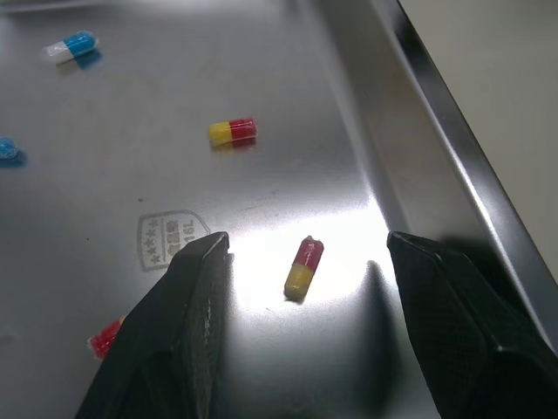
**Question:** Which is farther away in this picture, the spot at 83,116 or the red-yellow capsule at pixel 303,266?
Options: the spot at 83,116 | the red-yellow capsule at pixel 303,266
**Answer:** the spot at 83,116

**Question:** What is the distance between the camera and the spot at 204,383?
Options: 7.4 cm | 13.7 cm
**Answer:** 7.4 cm

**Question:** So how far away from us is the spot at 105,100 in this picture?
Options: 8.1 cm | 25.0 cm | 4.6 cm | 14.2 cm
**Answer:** 14.2 cm

